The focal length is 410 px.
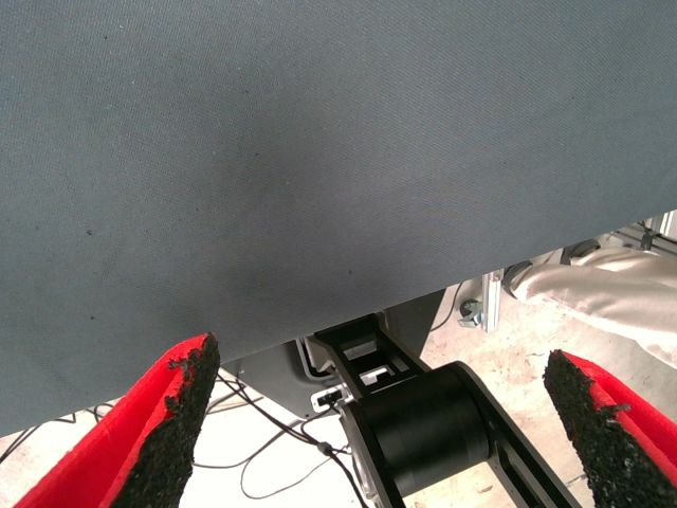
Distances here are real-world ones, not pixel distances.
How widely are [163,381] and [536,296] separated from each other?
148.7cm

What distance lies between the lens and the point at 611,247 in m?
1.40

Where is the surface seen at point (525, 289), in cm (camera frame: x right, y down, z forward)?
(62.1, 10.8, 141.8)

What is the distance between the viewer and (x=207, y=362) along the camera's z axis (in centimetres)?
9.1

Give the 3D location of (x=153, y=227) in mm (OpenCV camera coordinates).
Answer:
(-76, -12, 162)

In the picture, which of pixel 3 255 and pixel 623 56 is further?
pixel 623 56

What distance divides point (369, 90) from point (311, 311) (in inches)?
4.06

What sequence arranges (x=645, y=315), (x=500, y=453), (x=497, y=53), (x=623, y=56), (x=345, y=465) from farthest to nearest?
(x=645, y=315) > (x=345, y=465) > (x=500, y=453) > (x=623, y=56) > (x=497, y=53)

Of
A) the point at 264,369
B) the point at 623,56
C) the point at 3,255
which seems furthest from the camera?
the point at 264,369

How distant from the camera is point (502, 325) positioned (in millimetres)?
1560

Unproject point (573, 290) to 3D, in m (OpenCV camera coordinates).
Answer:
(0.710, 0.101, 1.272)

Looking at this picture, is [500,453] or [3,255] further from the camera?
[500,453]

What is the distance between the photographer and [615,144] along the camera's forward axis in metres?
0.22

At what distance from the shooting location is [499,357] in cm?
162.9

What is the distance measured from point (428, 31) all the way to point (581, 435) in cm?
15.2

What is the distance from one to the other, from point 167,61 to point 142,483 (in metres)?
0.13

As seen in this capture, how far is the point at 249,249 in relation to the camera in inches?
6.99

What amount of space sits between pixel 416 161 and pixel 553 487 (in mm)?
366

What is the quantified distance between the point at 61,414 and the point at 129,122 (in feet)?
0.43

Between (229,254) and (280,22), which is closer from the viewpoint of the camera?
(280,22)

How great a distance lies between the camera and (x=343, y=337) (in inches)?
30.75

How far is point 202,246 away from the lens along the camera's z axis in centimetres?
17.1

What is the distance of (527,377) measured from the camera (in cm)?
173.6
